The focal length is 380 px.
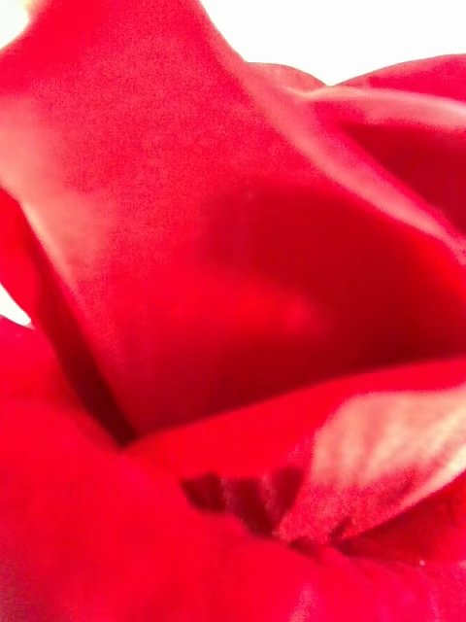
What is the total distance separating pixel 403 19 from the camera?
266 millimetres

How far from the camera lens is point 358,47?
255 millimetres

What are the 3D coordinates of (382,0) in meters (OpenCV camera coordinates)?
(0.105, -0.212, 0.256)

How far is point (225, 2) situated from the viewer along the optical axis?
0.215 metres

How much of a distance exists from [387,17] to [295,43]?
0.262 ft

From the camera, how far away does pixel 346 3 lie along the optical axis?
0.246 metres

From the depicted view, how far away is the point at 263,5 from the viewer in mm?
224

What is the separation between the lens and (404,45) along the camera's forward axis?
0.270 meters

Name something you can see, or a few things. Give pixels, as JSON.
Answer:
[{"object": "red rose bloom", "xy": [234, 311]}]

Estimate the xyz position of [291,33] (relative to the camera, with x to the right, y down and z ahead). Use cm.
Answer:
(4.0, -17.3, 23.5)

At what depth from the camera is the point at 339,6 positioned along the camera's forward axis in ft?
0.801

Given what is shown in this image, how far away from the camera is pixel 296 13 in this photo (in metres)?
0.233
